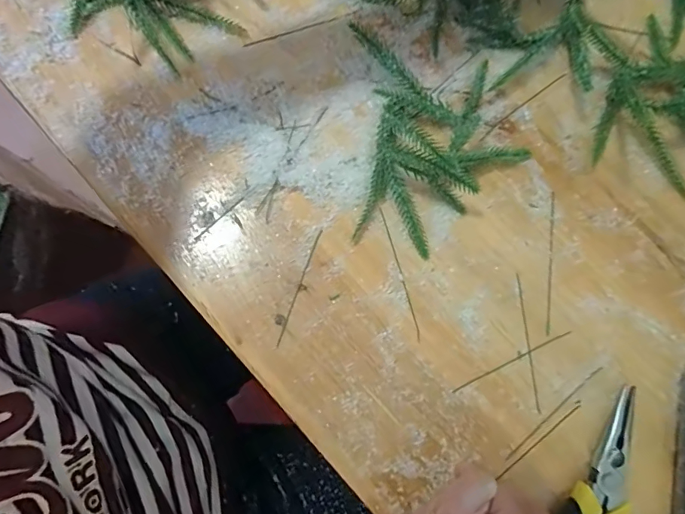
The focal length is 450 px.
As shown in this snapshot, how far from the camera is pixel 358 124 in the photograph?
0.321 m

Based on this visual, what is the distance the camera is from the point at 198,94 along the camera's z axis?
32.5cm

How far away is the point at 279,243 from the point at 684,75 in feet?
1.046

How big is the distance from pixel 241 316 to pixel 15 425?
4.99 inches

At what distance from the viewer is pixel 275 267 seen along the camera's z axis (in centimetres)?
30.4

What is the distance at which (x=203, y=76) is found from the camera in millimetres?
328

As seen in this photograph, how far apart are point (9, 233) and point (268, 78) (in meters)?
0.421

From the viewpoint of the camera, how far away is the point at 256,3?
13.41 inches

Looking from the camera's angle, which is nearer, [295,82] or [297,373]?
[297,373]

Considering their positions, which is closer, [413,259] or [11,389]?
[11,389]

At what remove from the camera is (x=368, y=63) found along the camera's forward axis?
329 mm

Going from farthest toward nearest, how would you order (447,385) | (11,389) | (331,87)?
(331,87) → (447,385) → (11,389)

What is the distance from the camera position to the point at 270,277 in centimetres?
30.2

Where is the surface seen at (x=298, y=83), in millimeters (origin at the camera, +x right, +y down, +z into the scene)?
(-32, -127, 327)

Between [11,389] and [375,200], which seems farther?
[375,200]

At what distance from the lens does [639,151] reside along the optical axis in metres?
0.319

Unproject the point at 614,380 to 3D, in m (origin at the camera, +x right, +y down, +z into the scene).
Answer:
(0.179, 0.081, 0.289)

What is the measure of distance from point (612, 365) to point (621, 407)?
0.085 feet

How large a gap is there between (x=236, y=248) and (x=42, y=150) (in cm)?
106.8

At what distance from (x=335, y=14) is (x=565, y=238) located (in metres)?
0.237

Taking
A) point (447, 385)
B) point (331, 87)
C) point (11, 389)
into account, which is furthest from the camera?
point (331, 87)

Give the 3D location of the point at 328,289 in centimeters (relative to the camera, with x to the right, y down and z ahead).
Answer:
(-0.9, 2.2, 30.0)

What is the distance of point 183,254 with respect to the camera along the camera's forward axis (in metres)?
0.304
